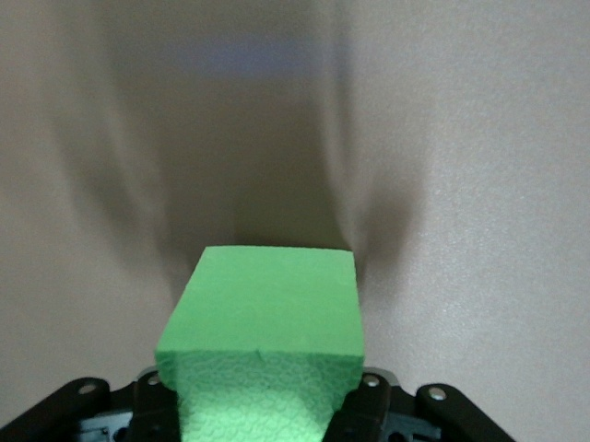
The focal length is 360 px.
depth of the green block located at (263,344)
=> The camera is 100 millimetres from the green block located at (263,344).
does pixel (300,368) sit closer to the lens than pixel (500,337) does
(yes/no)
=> Yes.
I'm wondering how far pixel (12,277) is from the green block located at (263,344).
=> They're about 163 millimetres apart.
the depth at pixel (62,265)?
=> That's 175 millimetres.
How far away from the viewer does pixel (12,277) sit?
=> 184 millimetres from the camera.
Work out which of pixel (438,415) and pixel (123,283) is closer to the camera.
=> Pixel (438,415), it seems.
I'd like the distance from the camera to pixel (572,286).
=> I'd say 135 millimetres.
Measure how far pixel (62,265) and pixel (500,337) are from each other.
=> Around 205 millimetres, point to point.
